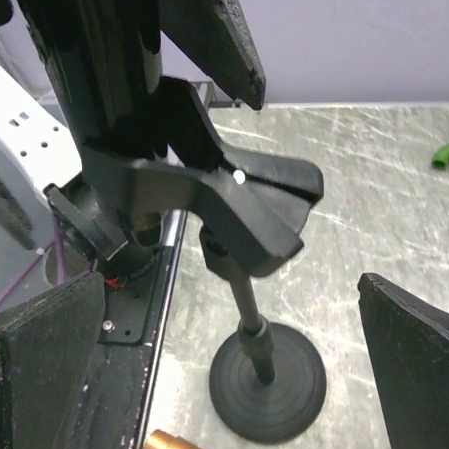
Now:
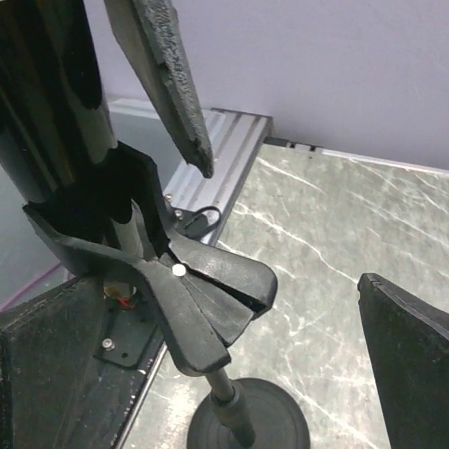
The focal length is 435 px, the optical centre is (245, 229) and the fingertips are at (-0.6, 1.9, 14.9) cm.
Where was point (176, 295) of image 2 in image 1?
[244, 199]
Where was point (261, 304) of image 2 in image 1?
[314, 194]
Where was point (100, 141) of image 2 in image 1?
[153, 73]
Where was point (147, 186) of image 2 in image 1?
[193, 111]
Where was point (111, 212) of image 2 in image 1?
[155, 143]
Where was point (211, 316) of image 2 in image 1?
[278, 212]
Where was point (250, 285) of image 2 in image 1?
[302, 181]
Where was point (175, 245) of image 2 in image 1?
[229, 155]
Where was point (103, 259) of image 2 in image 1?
[165, 181]
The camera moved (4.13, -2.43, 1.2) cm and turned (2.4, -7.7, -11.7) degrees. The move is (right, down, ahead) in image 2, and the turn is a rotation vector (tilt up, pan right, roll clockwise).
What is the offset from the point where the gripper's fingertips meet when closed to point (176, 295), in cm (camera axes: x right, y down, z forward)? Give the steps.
Match in image 1: (244, 199)
Lens distortion: small
Without the rotation = (244, 199) rotated by (-2.4, 7.7, 11.7) degrees = (307, 223)
Parallax in x = 307 − 176 = 131 px
Pixels from centre = 307 − 245 = 62 px
Depth = (focal length × move right − pixels from centre × move ahead) ÷ parallax = (435 × 4.13 − 62 × 1.2) ÷ 131 = (1796.55 − 74.4) ÷ 131 = 1722.15 ÷ 131 = 13.1 cm
Right of the camera = (x − centre x) × depth ÷ focal length = (176 − 245) × 13.1 ÷ 435 = -2.1 cm
Down from the camera = (y − centre y) × depth ÷ focal length = (295 − 229) × 13.1 ÷ 435 = 2.0 cm
Offset = (right, down, depth) − fingertips = (-2.1, 2.0, 13.1) − (-0.6, 1.9, 14.9) = (-1.5, 0.1, -1.8) cm
Would closing now pinch that exact spot? maybe
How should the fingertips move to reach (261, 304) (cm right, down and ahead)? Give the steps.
Match in image 1: (314, 194)
Lens distortion: small
Without the rotation = (314, 194) rotated by (-2.4, 7.7, 11.7) degrees = (379, 233)
Parallax in x = 379 − 261 = 118 px
Pixels from centre = 379 − 245 = 134 px
Depth = (focal length × move right − pixels from centre × move ahead) ÷ parallax = (435 × 4.13 − 134 × 1.2) ÷ 118 = (1796.55 − 160.8) ÷ 118 = 1635.75 ÷ 118 = 13.9 cm
Right of the camera = (x − centre x) × depth ÷ focal length = (261 − 245) × 13.9 ÷ 435 = 0.5 cm
Down from the camera = (y − centre y) × depth ÷ focal length = (304 − 229) × 13.9 ÷ 435 = 2.4 cm
Offset = (right, down, depth) − fingertips = (0.5, 2.4, 13.9) − (-0.6, 1.9, 14.9) = (1.1, 0.5, -1.0) cm
Would closing now pinch that exact spot? yes
